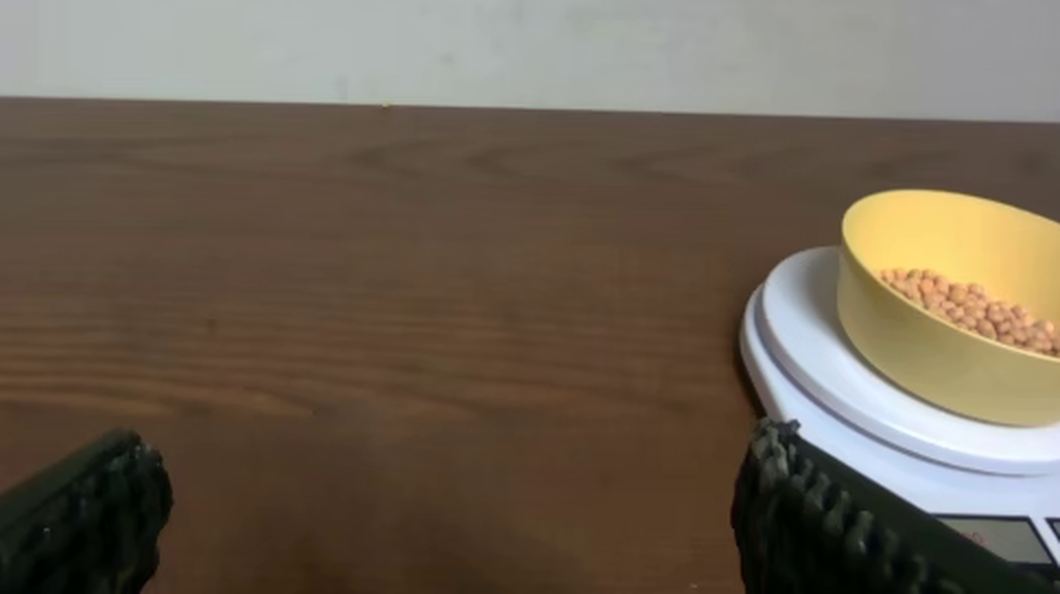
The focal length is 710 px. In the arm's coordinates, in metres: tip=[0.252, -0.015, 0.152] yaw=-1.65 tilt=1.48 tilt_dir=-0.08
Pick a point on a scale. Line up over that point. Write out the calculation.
Scale: pixel (1043, 488)
Going straight down, the gripper lands: below the picture
Gap right in the picture ≈ 0.233 m
Gap up in the picture ≈ 0.118 m
Picture right, in the arm's axes = (cos(yaw), sin(yaw)) = (cos(-1.65), sin(-1.65)) = (-0.079, -0.997)
Picture up, in the arm's axes = (-sin(yaw), cos(yaw)) = (0.997, -0.079)
Move = gap right × picture right + gap up × picture up = 0.233 × (-0.079, -0.997) + 0.118 × (0.997, -0.079) = (0.099, -0.242) m
Target = tip + move = (0.252, -0.015) + (0.099, -0.242) = (0.351, -0.257) m
Distance to move = √(0.099² + (-0.242)²) = 0.261 m
Lined up before the move (within 0.02 m)? 0.261 ≥ 0.02, so no
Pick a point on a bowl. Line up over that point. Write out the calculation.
Bowl: pixel (969, 236)
Going straight down, the gripper lands: below the picture
Gap right in the picture ≈ 0.251 m
Gap up in the picture ≈ 0.226 m
Picture right, in the arm's axes = (cos(yaw), sin(yaw)) = (cos(-1.65), sin(-1.65)) = (-0.079, -0.997)
Picture up, in the arm's axes = (-sin(yaw), cos(yaw)) = (0.997, -0.079)
Move = gap right × picture right + gap up × picture up = 0.251 × (-0.079, -0.997) + 0.226 × (0.997, -0.079) = (0.205, -0.268) m
Target = tip + move = (0.252, -0.015) + (0.205, -0.268) = (0.457, -0.283) m
Distance to move = √(0.205² + (-0.268)²) = 0.337 m
Lined up before the move (within 0.02 m)? 0.337 ≥ 0.02, so no
